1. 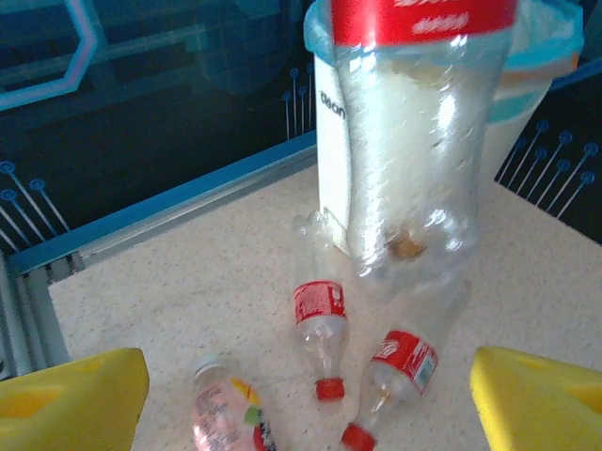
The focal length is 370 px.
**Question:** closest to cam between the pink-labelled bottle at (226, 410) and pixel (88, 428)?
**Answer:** pixel (88, 428)

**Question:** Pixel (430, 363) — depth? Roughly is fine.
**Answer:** 38 cm

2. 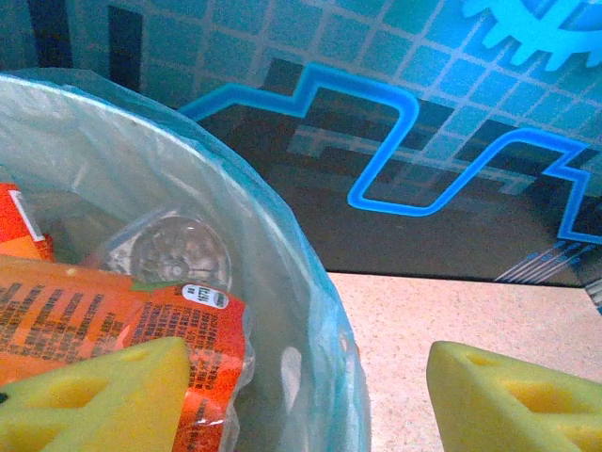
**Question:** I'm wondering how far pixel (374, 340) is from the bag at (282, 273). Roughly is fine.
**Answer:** 38 cm

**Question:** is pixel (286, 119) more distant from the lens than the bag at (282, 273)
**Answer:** yes

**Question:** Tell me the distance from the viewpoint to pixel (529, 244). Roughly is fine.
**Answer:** 57 cm

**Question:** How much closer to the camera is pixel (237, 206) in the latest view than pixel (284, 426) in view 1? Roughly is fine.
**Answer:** 23 cm

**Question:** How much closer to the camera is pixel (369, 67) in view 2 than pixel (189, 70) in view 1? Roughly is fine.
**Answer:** 26 cm

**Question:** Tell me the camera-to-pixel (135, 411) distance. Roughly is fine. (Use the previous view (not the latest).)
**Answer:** 9 cm

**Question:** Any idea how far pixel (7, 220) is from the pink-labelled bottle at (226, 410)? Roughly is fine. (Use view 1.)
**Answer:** 44 cm

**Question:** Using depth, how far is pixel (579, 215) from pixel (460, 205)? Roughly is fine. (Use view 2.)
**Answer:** 21 cm

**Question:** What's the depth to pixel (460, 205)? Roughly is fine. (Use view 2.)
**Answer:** 45 cm

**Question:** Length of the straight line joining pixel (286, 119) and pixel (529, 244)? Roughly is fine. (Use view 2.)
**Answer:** 46 cm

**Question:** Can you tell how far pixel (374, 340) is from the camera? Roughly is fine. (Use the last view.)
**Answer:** 50 cm

